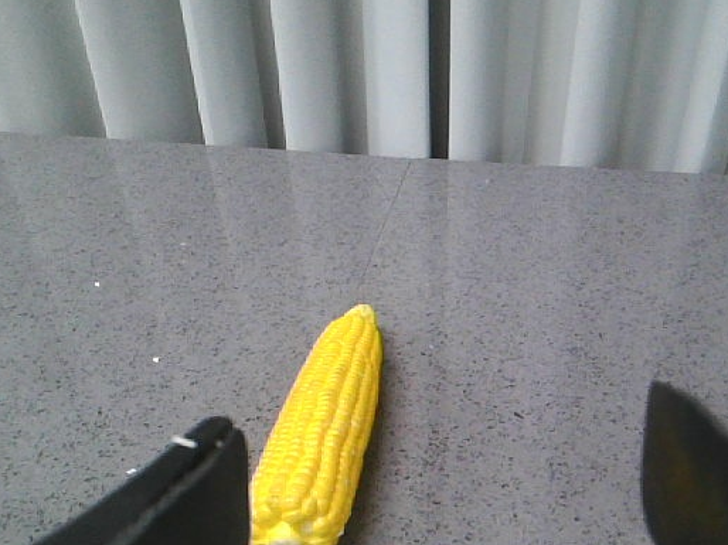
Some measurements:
How far the fingers are from the corn at column 309, row 467? Use a full sentence. The gap from the gripper tips to the corn at column 309, row 467 is around 209 millimetres.
